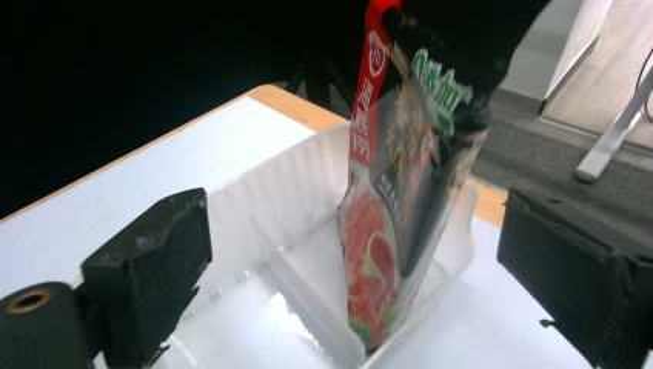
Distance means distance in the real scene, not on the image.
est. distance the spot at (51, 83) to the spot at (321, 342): 967 millimetres
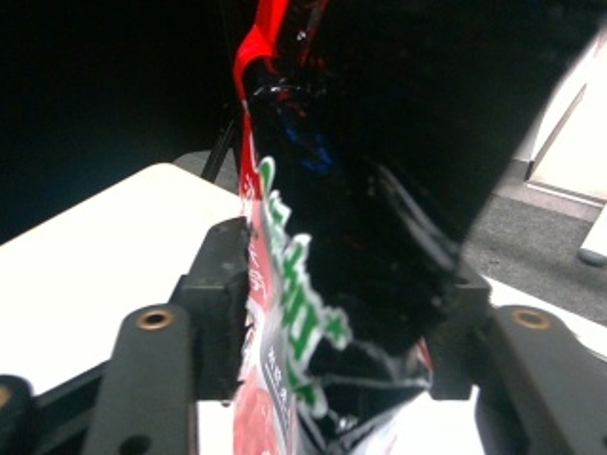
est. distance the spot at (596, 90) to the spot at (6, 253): 2272 millimetres
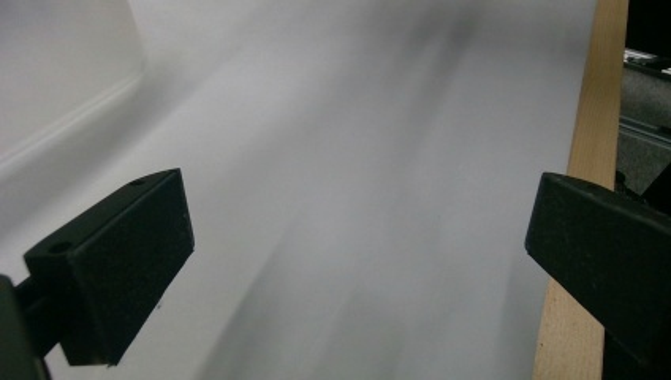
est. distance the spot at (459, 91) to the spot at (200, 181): 155 millimetres
